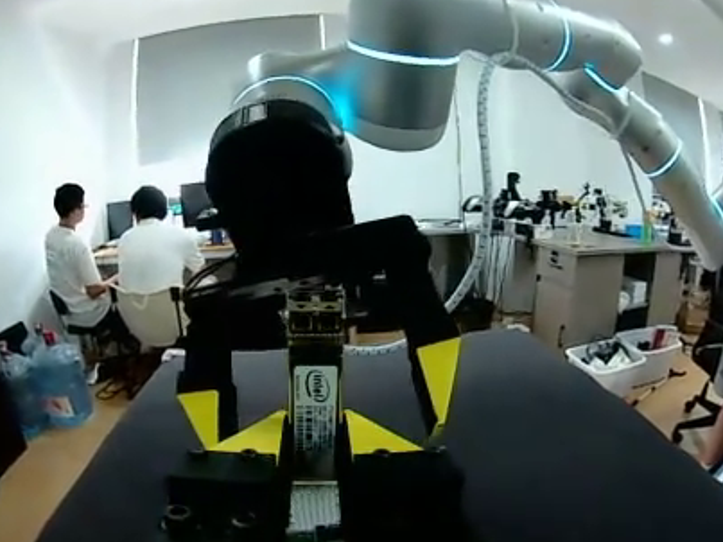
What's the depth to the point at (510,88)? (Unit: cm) 278.9 cm
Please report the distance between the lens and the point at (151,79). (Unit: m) 2.537 m
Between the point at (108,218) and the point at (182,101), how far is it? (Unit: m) 1.178 m
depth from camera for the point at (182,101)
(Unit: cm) 261.4 cm
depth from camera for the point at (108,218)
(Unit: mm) 2668 mm
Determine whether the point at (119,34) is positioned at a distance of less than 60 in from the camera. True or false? false
